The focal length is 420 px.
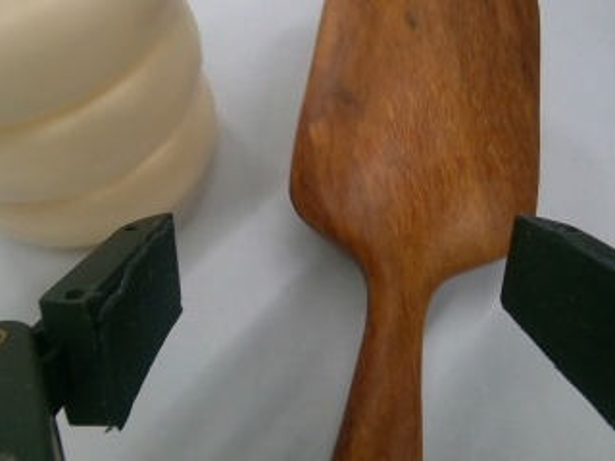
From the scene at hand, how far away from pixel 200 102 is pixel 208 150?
1.9cm

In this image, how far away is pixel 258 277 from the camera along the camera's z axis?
0.523 feet

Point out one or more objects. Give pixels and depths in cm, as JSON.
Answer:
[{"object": "brush", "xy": [419, 145], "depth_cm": 13.7}, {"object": "cup", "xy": [54, 116], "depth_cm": 10.7}]

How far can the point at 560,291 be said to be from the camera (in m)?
0.082

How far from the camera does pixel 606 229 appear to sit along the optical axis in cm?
17.2

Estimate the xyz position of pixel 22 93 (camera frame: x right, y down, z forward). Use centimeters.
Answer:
(-6.6, -3.2, 9.5)

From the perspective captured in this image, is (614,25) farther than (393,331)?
Yes

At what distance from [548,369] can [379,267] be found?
7.4 centimetres

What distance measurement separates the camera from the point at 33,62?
0.090m

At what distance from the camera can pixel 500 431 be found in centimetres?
13.7

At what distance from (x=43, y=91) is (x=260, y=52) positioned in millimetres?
138

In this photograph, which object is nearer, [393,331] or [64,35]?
[64,35]

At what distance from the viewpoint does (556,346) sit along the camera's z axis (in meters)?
0.084

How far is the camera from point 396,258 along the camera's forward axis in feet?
0.425

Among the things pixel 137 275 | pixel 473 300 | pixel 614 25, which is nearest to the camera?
pixel 137 275

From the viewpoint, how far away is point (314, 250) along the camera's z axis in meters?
0.165

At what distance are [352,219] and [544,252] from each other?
59 mm

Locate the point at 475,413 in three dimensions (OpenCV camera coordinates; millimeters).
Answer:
(56, 61, 140)
